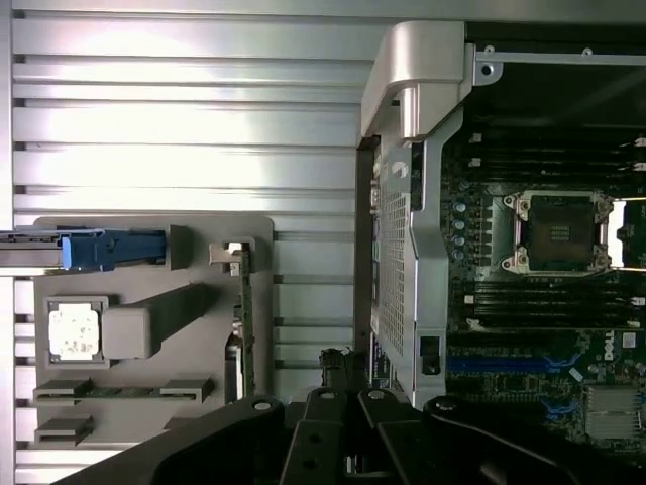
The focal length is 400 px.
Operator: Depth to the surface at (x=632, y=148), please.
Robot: 33.8 centimeters
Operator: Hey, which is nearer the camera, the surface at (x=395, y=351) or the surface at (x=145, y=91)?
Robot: the surface at (x=395, y=351)
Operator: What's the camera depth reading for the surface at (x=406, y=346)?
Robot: 21.8 centimeters
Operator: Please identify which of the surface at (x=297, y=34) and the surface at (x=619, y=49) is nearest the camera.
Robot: the surface at (x=619, y=49)
